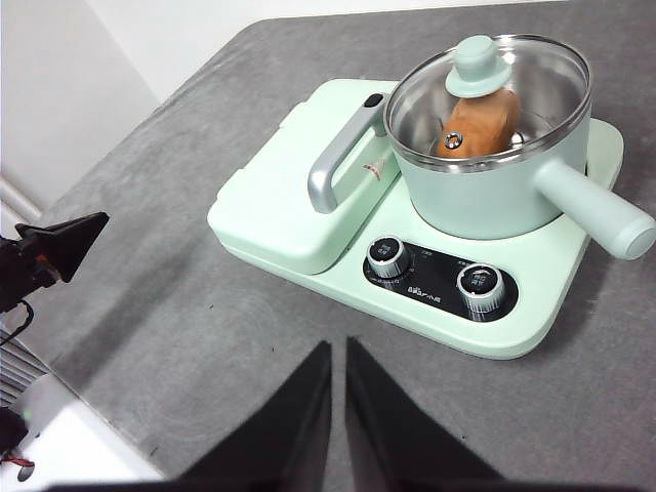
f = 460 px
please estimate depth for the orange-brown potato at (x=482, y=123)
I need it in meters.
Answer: about 0.361 m
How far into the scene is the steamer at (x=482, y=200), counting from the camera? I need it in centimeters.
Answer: about 35.3 cm
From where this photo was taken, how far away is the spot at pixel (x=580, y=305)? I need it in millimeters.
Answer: about 383 mm
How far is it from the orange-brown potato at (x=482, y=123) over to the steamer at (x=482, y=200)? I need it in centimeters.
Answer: about 6.1 cm
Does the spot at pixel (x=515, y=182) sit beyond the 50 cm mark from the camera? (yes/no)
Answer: no
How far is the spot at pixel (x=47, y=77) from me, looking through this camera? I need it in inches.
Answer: about 53.6 in
